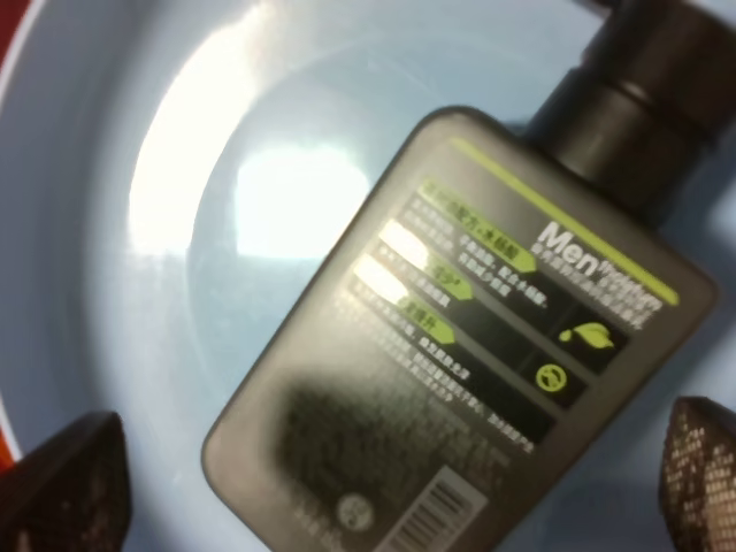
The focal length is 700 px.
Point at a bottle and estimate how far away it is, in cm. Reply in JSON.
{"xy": [459, 346], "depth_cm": 12.9}
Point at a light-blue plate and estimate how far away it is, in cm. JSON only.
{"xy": [138, 173], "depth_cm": 18.8}
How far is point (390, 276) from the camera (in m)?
0.132
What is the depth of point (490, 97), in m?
0.160
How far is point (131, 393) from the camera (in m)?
0.196
